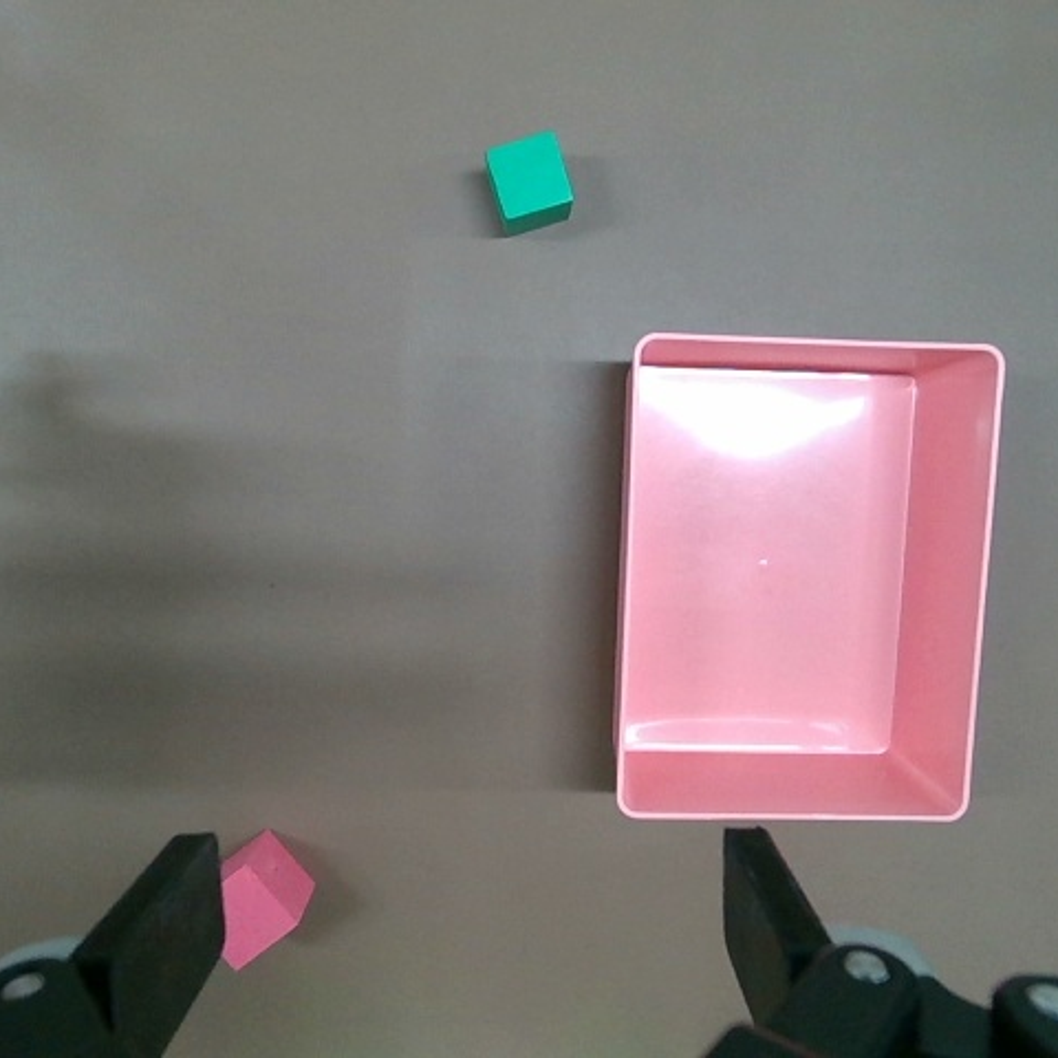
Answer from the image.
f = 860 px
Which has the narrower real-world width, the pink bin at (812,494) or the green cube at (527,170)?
The green cube.
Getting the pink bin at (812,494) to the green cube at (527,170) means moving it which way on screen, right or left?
Left.
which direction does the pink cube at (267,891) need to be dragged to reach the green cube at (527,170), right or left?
Right.
